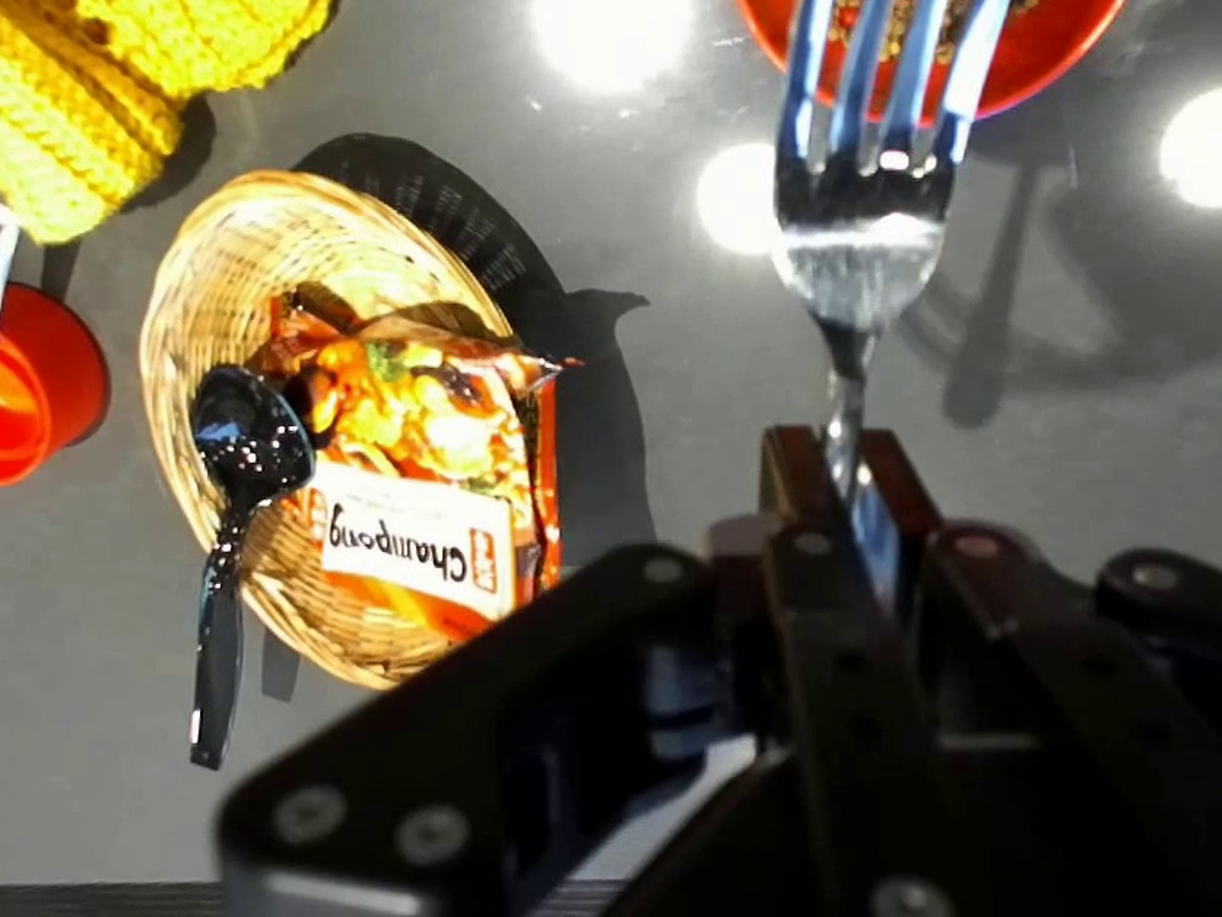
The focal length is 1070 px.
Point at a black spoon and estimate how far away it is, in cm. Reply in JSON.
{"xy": [246, 422], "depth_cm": 45.8}
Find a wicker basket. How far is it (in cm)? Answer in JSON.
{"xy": [285, 228], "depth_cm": 44.2}
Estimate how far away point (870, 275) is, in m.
0.16
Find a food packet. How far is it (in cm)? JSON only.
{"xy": [421, 400], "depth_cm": 42.3}
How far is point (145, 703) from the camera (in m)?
0.62
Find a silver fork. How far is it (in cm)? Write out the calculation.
Location: (862, 199)
Edges: (777, 136), (952, 185)
Apparent span = sqrt((952 - 777)^2 + (185 - 136)^2) = 182 px
Real span ≈ 2.6 cm
Distance = focal length * real span / apparent span = 1070 * 2.6 / 182 = 15.3 cm
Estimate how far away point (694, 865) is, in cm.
8.3
